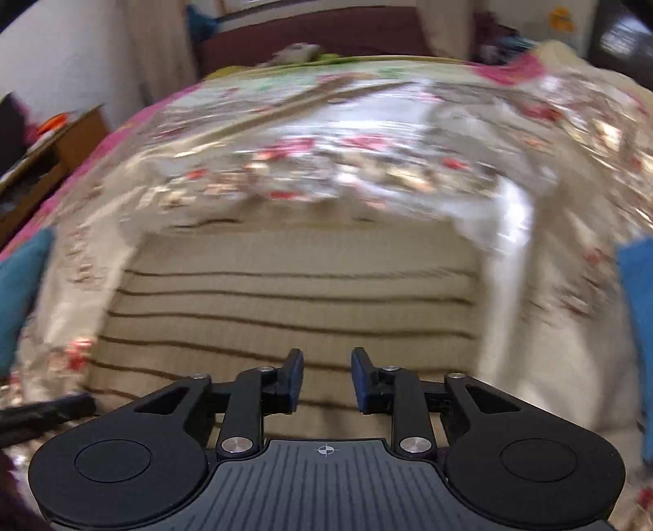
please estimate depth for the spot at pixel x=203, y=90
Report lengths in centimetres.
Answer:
about 93.2 centimetres
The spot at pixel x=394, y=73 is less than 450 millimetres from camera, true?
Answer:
no
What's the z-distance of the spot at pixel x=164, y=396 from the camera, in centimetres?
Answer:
about 6.9 centimetres
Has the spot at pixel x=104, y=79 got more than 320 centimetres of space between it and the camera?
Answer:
no
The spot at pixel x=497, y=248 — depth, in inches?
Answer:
about 10.2 inches
